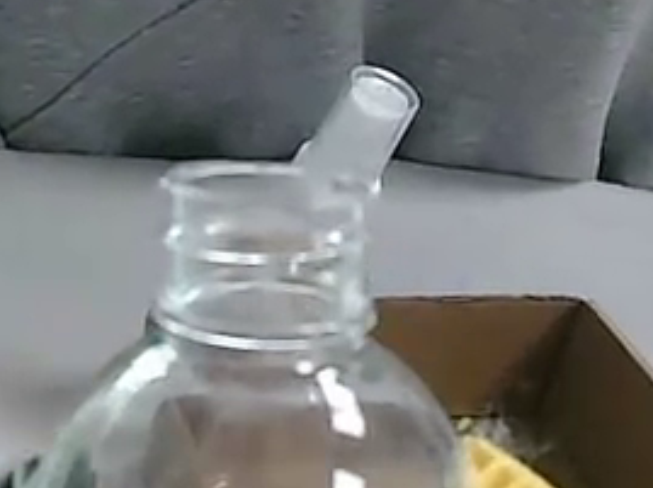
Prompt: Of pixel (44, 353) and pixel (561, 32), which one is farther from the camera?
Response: pixel (561, 32)

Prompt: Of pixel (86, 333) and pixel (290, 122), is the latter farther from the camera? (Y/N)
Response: Y

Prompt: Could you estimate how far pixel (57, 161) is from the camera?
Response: 517 millimetres

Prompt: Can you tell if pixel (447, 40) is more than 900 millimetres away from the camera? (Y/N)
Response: N

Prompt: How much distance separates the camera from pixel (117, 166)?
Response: 520 millimetres

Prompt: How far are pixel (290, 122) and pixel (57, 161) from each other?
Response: 114 millimetres

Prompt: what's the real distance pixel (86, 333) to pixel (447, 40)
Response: 216 millimetres

